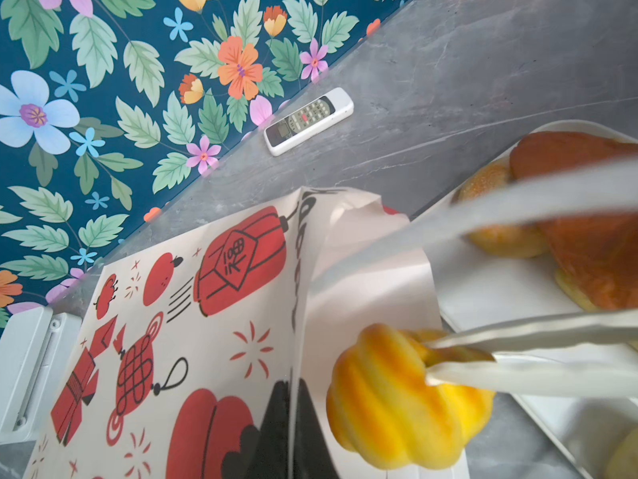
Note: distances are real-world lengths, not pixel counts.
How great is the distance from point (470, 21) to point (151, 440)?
0.57m

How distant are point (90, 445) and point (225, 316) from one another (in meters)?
0.13

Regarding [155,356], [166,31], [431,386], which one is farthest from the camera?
[166,31]

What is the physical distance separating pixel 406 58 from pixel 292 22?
0.18 metres

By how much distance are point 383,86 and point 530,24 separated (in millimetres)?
187

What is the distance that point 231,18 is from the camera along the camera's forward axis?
14.17 inches

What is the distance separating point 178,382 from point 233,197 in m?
0.29

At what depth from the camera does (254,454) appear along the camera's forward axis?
0.06 metres

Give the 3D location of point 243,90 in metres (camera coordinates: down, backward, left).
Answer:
(-0.223, -0.421, 0.123)

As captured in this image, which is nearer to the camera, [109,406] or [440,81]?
[109,406]

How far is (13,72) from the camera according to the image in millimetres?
258

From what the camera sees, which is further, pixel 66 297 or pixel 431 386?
pixel 66 297

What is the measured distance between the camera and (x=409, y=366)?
0.13m

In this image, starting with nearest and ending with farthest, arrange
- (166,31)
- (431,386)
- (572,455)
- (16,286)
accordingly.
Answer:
1. (431,386)
2. (572,455)
3. (166,31)
4. (16,286)

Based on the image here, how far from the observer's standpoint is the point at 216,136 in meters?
0.43

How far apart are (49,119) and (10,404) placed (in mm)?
310

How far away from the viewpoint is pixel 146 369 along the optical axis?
15.0 cm

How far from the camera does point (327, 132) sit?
39.1 cm

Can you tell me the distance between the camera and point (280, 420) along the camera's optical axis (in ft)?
0.23

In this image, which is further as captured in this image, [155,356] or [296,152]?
[296,152]

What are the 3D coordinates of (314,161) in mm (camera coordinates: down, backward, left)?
(-100, -372, 10)

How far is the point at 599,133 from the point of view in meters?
0.28

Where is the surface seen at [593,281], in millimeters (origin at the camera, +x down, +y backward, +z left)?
(24, -178, -163)
